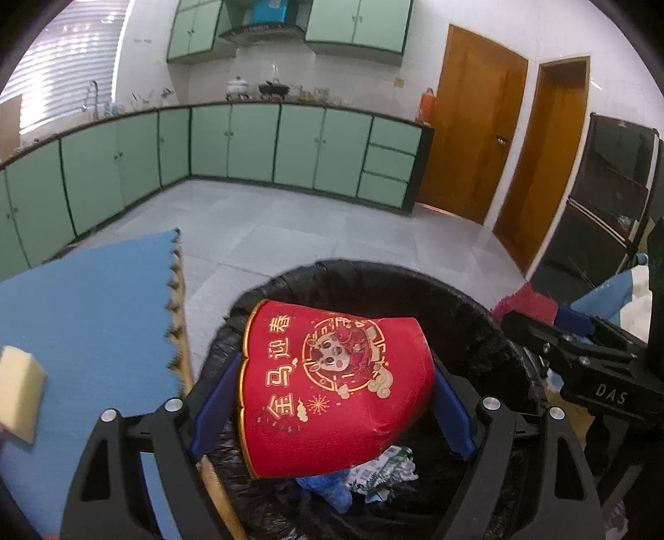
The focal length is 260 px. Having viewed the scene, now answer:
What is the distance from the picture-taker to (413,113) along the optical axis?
1.791 metres

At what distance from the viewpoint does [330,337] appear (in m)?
0.109

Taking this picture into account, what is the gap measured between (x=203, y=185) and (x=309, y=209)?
103.5 centimetres

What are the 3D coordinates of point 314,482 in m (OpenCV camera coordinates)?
(-0.021, 0.245, 0.241)

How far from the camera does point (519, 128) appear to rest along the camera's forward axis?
1522 millimetres

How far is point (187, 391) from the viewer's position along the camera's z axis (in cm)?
16.8

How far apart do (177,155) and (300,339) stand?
7.821 ft

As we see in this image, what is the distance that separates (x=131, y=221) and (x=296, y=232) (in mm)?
1174

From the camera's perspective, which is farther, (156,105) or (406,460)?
(156,105)

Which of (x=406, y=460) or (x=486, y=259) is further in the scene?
(x=486, y=259)

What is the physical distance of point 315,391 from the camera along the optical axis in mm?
93

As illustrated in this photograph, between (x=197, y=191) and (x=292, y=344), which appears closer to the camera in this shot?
(x=292, y=344)

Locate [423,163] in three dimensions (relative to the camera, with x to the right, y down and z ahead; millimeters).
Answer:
(663, -867, 1614)

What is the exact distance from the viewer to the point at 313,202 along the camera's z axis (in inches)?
71.68

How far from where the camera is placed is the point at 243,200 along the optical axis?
1708mm

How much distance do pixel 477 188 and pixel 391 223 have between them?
1.109 meters

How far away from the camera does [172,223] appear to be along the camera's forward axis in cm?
133.6
